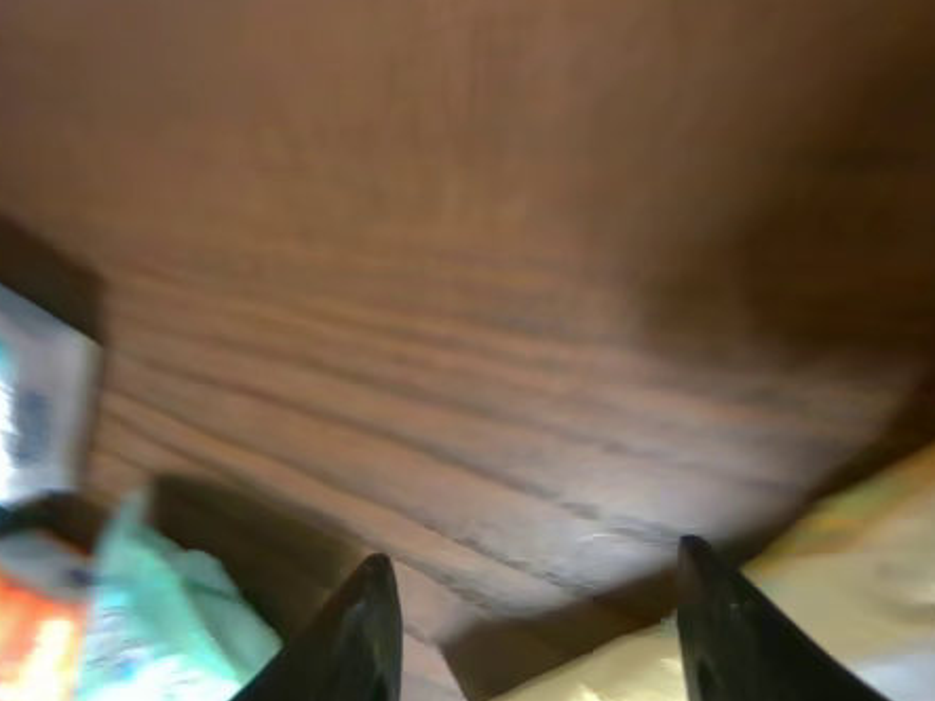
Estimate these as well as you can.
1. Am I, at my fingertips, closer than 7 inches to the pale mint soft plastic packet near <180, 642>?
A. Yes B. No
A
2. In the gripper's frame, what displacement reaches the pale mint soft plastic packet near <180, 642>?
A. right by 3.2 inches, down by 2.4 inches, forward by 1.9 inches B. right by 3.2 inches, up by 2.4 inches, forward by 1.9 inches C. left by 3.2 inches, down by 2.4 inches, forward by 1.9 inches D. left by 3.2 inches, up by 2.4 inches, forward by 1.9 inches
C
